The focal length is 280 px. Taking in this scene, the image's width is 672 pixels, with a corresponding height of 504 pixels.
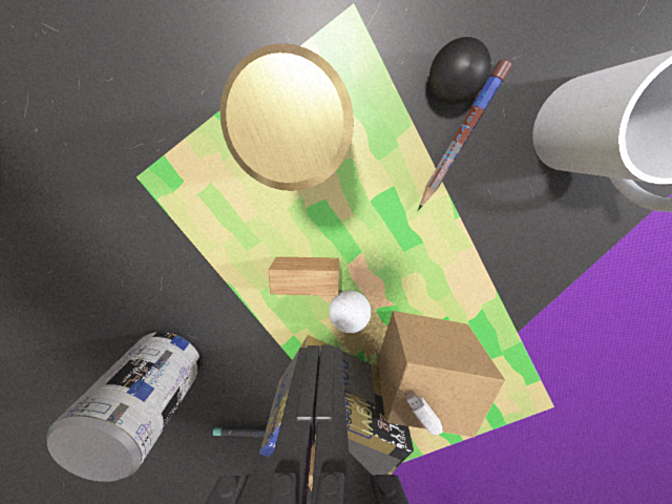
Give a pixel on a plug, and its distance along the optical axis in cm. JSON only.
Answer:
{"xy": [424, 413], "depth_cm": 22.6}

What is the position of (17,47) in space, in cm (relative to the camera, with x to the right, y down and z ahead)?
(-24.7, -15.8, 22.0)

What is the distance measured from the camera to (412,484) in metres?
1.648

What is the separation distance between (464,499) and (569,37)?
2.267m

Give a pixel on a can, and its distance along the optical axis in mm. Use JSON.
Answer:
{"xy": [287, 117], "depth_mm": 108}

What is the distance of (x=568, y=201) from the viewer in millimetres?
248

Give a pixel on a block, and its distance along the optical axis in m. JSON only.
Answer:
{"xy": [305, 276], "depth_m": 0.245}

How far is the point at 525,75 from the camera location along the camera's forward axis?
8.48 inches

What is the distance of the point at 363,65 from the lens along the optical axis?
21.5cm

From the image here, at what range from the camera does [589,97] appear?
17.9 cm

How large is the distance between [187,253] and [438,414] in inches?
10.68

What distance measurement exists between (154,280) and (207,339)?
8.4cm

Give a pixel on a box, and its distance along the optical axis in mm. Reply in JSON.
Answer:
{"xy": [437, 373], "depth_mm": 224}

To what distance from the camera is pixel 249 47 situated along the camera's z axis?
215 millimetres

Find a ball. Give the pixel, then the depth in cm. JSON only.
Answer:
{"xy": [350, 311], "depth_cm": 25.2}

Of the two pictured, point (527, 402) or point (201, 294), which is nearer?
point (201, 294)

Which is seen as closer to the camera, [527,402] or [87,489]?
[527,402]

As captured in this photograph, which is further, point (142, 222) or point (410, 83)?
point (142, 222)

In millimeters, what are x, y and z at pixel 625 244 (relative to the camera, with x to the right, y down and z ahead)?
(1107, -30, 1088)

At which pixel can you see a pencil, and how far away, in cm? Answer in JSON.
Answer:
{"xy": [466, 128], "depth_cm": 22.0}

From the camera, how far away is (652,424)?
1418 millimetres

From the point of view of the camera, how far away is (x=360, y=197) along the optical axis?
252 mm

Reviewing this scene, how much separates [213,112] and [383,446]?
1.030 feet
